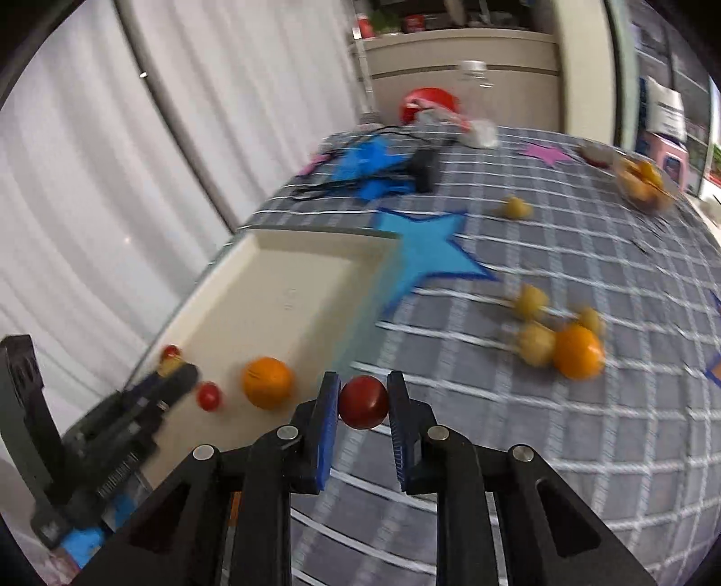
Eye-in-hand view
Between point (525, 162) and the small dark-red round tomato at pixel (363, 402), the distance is 42.7 cm.
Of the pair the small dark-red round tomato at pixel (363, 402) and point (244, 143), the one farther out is point (244, 143).
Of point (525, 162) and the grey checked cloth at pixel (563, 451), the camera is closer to the grey checked cloth at pixel (563, 451).
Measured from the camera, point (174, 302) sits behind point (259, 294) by 31.9 cm.
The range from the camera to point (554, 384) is 14.8 cm.
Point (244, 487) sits 5.2 cm from the camera.
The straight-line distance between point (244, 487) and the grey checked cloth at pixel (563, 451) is 17.1 cm.
